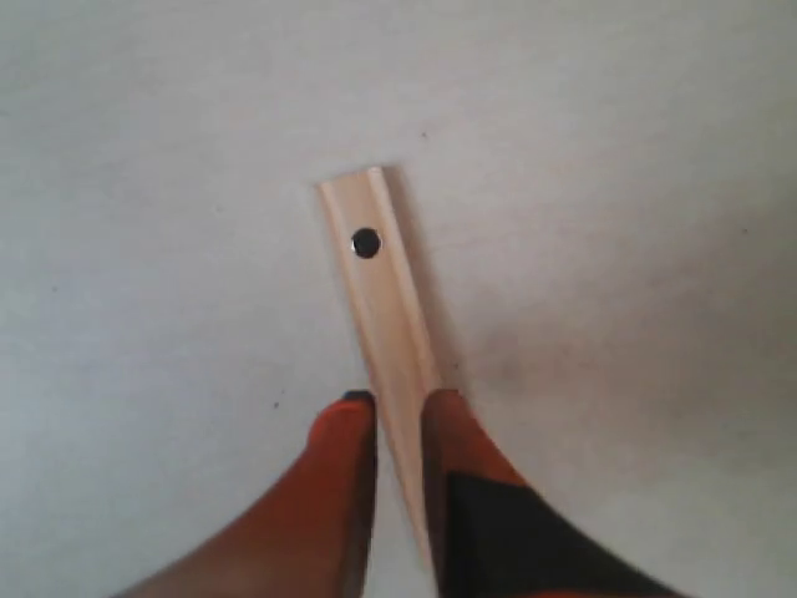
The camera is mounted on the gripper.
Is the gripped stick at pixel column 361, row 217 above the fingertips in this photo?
Yes.
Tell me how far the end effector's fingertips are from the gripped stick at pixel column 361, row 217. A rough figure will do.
2 inches away.
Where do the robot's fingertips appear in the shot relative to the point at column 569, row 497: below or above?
The robot's fingertips appear above the point at column 569, row 497 in the shot.
